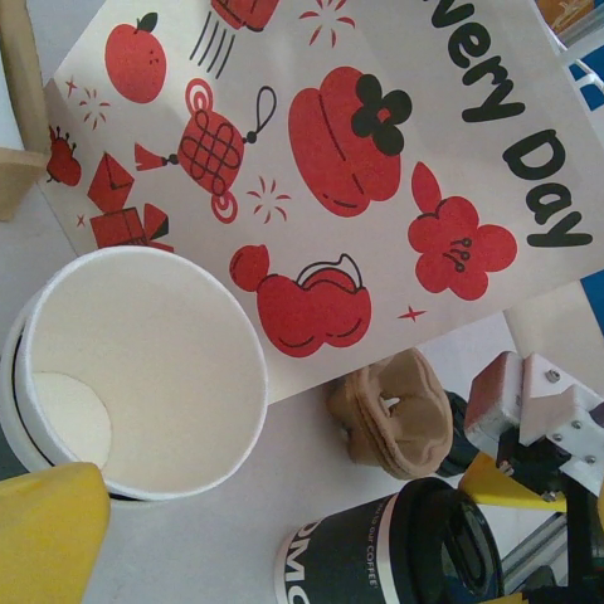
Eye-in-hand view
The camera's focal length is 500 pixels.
> Which way should I push the folded pulp cup carrier to get it closer to the takeout coffee: right or left, from the camera's view?
Left.
> To widen the gap between the folded pulp cup carrier and the takeout coffee by moving only the takeout coffee, should it be shoved right or left in the image?
Left.
> At a constant speed, which of the folded pulp cup carrier or the takeout coffee would the camera reach sooner if heading straight for it?
The takeout coffee.
